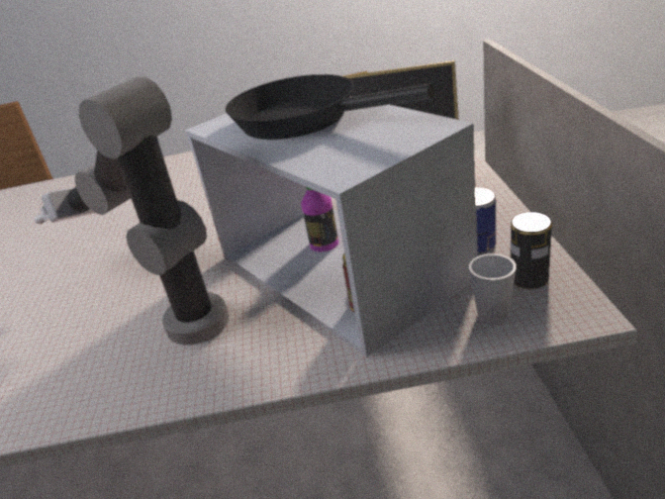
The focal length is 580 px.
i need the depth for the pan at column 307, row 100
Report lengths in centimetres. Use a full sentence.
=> The distance from the camera to the pan at column 307, row 100 comes out to 115.6 cm.
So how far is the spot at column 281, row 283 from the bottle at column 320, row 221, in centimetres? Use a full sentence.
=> The direct distance between the spot at column 281, row 283 and the bottle at column 320, row 221 works out to 15.1 cm.
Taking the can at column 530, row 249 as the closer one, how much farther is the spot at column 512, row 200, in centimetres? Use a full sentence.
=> The distance from the camera to the spot at column 512, row 200 minus the distance to the can at column 530, row 249 comes out to 31.6 cm.
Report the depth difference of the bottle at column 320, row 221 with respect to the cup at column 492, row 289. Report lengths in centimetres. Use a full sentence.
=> In this image, the bottle at column 320, row 221 is behind the cup at column 492, row 289 by roughly 25.8 cm.
